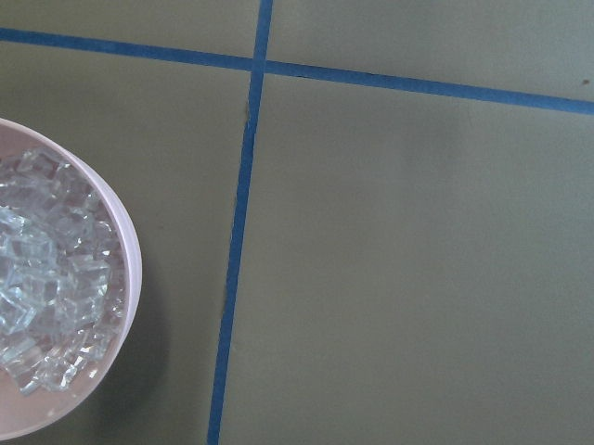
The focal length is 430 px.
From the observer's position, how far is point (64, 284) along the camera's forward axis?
0.299 m

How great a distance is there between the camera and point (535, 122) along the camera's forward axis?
344 mm

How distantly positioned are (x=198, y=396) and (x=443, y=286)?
223 millimetres

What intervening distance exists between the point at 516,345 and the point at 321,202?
20.1 centimetres

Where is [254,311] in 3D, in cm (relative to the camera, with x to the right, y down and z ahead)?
(-3.6, 7.5, 35.5)

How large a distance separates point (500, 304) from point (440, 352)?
0.064 metres

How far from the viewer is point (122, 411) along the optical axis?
361 mm

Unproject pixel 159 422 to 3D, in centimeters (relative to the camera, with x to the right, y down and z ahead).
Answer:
(-11.7, 17.0, 36.1)

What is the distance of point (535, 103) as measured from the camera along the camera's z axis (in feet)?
1.126

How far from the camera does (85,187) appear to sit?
0.289 meters

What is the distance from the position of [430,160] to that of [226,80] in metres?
0.176

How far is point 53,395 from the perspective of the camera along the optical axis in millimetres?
297

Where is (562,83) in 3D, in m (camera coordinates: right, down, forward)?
(0.212, -0.110, 0.342)

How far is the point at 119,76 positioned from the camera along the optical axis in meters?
0.344

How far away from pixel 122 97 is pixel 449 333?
32.9cm

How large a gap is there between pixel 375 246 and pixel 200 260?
144 mm

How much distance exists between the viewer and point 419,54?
0.341m

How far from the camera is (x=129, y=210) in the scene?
0.350 m
